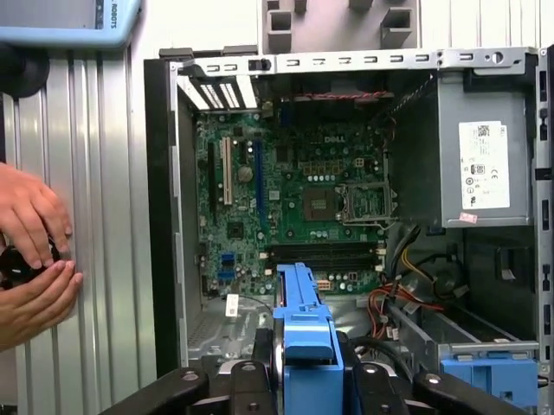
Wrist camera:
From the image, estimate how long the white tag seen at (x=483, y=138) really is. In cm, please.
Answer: 7.7 cm
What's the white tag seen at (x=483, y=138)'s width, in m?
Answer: 0.043 m
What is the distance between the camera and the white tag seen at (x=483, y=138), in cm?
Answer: 30.3 cm
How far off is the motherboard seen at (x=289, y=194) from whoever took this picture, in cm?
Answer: 44.7 cm
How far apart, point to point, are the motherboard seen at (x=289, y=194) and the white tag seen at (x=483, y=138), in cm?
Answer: 22.5 cm
